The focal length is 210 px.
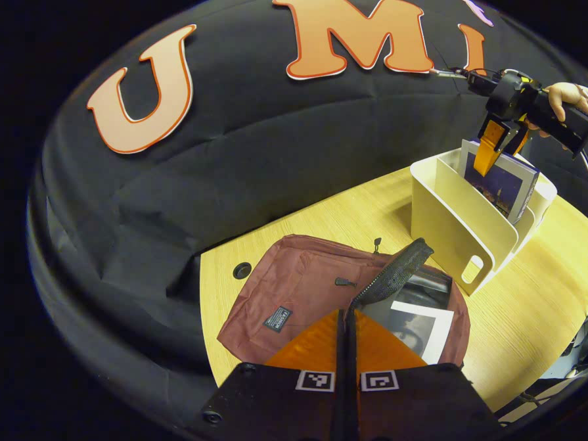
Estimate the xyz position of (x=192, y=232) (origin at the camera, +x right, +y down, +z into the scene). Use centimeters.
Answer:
(-27.9, 3.4, 52.8)

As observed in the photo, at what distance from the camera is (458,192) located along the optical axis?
31.1 cm

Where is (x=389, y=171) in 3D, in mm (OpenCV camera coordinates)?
(286, -177, 578)

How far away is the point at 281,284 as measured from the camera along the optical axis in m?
0.353

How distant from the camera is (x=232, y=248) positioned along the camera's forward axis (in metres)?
0.595

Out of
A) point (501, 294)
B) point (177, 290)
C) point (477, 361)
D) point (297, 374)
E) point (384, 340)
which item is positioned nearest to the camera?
point (297, 374)

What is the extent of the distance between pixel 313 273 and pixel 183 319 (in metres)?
0.440

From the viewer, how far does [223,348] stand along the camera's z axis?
372 mm

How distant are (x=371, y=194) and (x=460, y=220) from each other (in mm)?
343

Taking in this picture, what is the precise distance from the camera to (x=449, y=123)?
0.446 m

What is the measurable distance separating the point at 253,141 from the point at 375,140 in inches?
11.83

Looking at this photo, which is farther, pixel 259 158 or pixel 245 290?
pixel 259 158

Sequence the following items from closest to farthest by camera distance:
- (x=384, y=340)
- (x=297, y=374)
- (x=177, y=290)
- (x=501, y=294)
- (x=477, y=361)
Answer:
1. (x=297, y=374)
2. (x=384, y=340)
3. (x=477, y=361)
4. (x=501, y=294)
5. (x=177, y=290)

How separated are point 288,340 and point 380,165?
54.2 cm

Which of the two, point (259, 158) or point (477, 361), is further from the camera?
point (259, 158)

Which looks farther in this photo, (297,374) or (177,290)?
(177,290)

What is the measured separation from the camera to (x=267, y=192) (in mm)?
517

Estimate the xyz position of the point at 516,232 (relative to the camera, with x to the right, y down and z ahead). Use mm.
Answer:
(345, 15, 190)

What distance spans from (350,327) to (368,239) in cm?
39.0

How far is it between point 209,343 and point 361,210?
21.71 inches

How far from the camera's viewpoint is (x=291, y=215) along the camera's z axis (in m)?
0.612

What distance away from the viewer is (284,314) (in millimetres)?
314

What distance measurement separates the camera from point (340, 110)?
0.397 m
